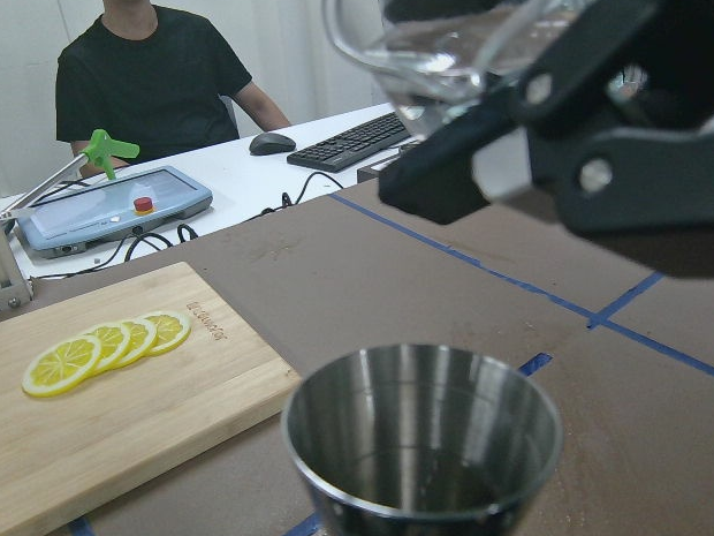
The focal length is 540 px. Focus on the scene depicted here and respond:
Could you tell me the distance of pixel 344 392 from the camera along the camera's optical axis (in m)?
0.222

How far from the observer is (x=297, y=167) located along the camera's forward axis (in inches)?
45.14

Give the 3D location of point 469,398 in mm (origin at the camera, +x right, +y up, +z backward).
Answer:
(47, -54, -221)

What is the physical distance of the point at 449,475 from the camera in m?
0.221

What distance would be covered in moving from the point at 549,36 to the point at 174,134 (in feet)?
5.188

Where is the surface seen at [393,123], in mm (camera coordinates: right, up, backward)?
(90, 359, -1336)

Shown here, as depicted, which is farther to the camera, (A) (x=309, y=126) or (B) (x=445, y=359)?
(A) (x=309, y=126)

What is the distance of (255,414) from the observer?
0.365 metres

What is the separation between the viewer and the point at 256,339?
42.6 cm

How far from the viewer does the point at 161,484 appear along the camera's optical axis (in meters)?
0.330

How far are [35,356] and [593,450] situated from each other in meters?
0.414

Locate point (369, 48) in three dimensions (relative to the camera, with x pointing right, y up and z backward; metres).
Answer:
(0.003, 0.047, -0.116)

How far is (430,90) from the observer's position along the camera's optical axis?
115mm

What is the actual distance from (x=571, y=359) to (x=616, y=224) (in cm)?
36.6

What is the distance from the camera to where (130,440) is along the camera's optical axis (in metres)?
0.341

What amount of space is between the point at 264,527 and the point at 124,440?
0.109m

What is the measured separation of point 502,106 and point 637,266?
0.490 metres

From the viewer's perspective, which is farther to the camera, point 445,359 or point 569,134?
point 445,359

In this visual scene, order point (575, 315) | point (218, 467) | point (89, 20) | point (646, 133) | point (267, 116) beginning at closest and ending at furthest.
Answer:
point (646, 133) < point (218, 467) < point (575, 315) < point (267, 116) < point (89, 20)

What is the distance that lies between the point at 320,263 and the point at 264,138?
75.4 cm

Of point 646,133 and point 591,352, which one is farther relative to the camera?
point 591,352

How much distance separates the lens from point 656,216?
70 millimetres

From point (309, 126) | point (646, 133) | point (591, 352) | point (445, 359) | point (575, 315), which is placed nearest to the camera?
point (646, 133)
